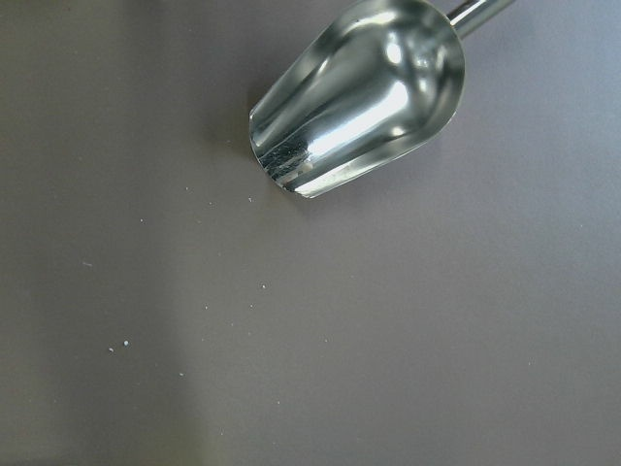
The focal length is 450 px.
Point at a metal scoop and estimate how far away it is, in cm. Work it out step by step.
Pixel: (374, 87)
Edge pixels: (329, 26), (436, 133)
Apparent span = sqrt((436 - 329)**2 + (133 - 26)**2) = 151 px
True span ~ 9.9 cm
Distance from the camera = focal length * true span / apparent span = 450 * 9.9 / 151 = 29.5 cm
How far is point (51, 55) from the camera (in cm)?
29.3
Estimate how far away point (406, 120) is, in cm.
30.2
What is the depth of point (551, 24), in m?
0.337
